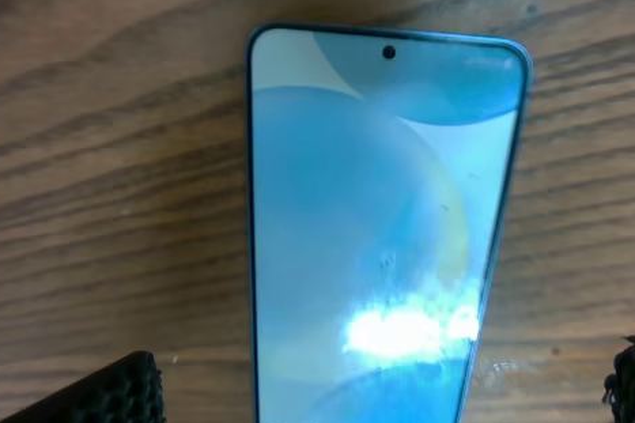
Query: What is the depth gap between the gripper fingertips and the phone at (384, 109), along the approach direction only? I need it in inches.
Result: Roughly 1.9 inches.
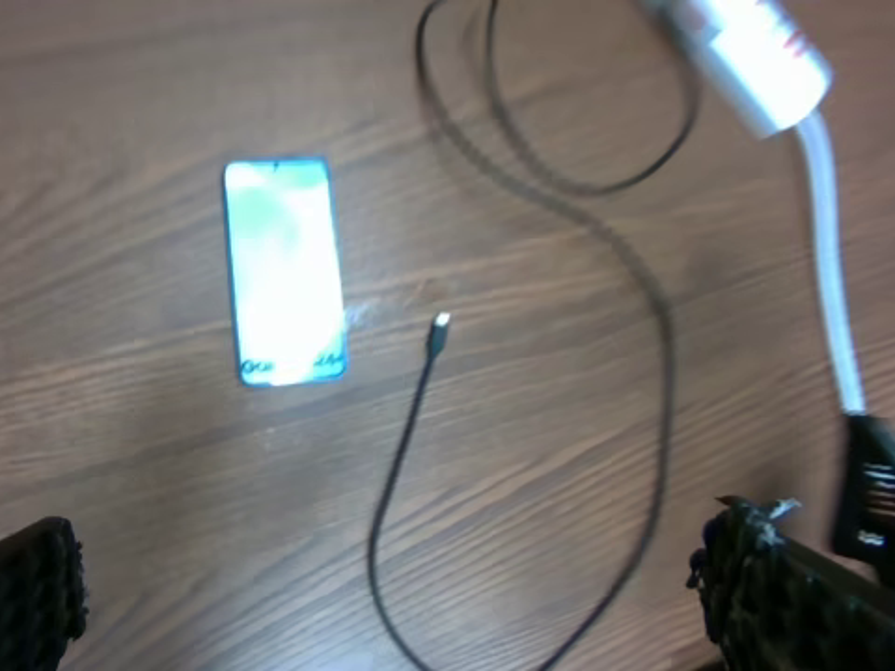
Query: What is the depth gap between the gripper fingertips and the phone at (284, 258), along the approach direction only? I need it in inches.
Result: Roughly 13.2 inches.
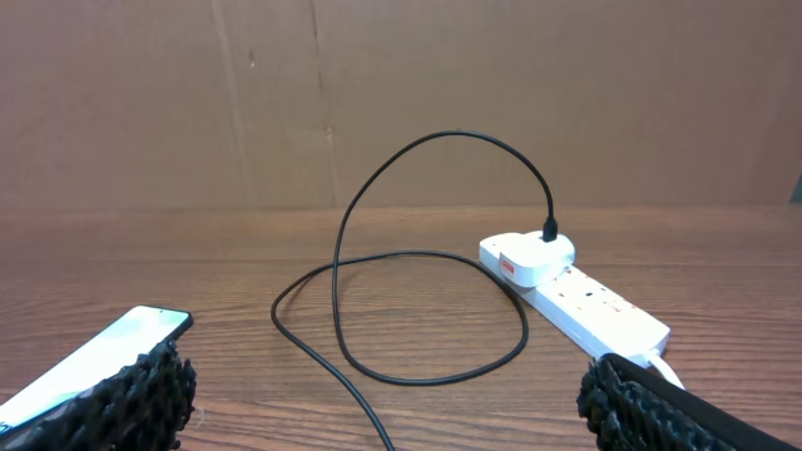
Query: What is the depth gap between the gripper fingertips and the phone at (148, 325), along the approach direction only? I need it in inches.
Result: Roughly 9.6 inches.
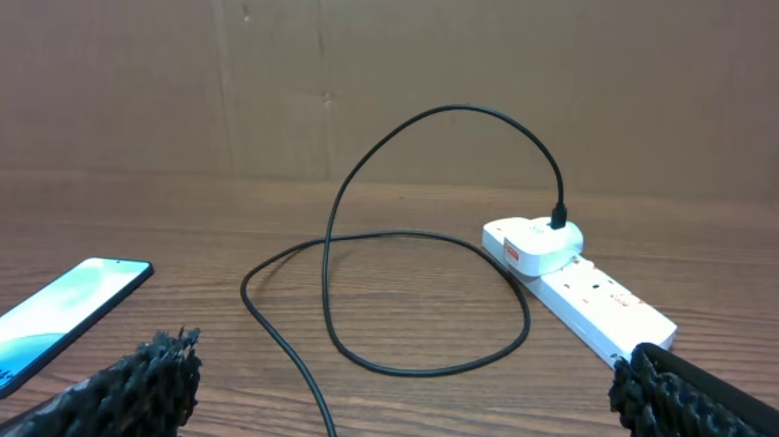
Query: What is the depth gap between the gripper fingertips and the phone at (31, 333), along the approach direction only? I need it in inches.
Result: Roughly 7.7 inches.
